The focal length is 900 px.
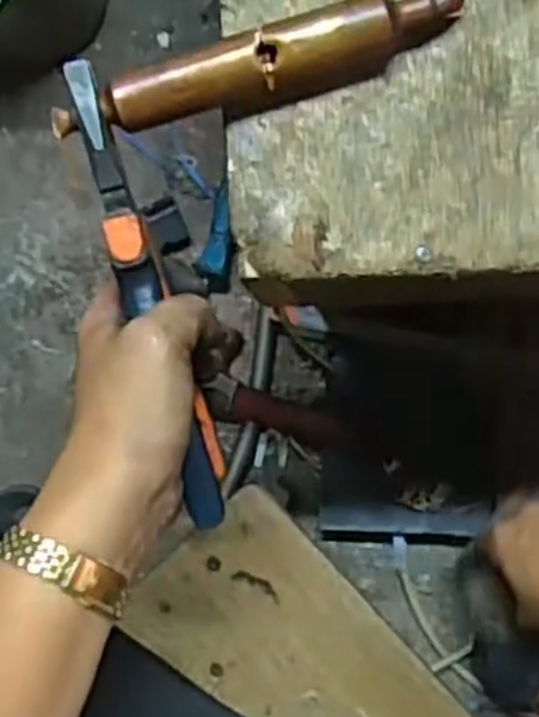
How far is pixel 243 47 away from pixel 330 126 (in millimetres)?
48

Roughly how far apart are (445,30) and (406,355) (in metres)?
0.318

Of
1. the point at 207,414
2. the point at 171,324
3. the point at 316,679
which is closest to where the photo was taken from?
the point at 171,324

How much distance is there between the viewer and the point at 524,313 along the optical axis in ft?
2.080

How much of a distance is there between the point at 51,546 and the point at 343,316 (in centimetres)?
38.1

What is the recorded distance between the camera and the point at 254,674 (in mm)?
519

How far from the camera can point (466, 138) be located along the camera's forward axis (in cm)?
36.7

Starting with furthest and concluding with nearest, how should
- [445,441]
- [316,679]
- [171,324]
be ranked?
[445,441]
[316,679]
[171,324]

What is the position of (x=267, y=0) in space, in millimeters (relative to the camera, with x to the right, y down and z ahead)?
(-1, -148, 376)

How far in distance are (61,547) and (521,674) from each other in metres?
0.373

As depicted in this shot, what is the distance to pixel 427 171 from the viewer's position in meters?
0.367

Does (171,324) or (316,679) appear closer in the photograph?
(171,324)

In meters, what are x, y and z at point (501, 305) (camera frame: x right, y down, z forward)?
(0.165, -0.038, 0.635)

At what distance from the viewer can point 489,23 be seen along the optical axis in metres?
0.368

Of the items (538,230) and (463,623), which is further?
(463,623)

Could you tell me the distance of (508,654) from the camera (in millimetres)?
578

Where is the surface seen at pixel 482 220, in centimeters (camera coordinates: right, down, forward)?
(8.6, -5.6, 36.5)

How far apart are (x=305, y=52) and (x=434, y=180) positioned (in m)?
0.072

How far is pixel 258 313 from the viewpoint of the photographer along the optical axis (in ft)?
2.266

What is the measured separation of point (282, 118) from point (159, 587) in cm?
28.4

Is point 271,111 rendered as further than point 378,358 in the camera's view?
No

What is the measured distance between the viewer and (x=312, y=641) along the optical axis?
0.516 metres

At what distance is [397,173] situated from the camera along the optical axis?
0.369m
